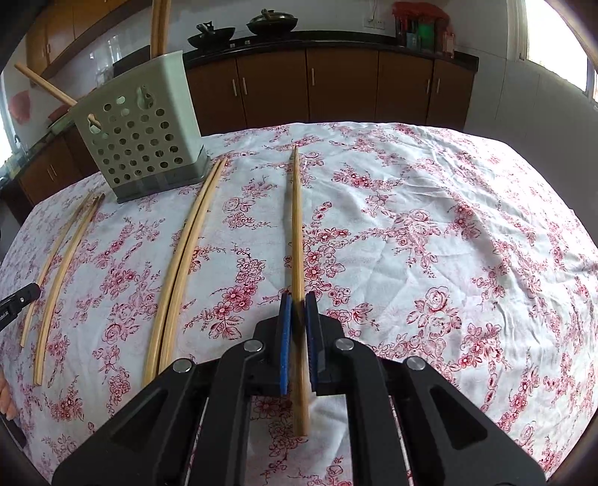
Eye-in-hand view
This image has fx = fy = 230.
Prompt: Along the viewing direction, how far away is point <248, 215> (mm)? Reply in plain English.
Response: Looking through the camera, point <248, 215> is about 187 millimeters away.

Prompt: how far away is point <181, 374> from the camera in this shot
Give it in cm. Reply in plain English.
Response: Looking through the camera, point <181, 374> is about 6.1 centimeters away.

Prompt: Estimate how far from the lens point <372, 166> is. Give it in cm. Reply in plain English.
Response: In this image, the depth of point <372, 166> is roughly 22.8 centimeters.

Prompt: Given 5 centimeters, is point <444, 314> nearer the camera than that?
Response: No.

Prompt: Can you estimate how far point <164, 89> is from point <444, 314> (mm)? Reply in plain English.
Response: Between point <444, 314> and point <164, 89>, the distance is 273 millimeters.

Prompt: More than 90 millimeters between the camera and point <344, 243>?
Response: Yes.

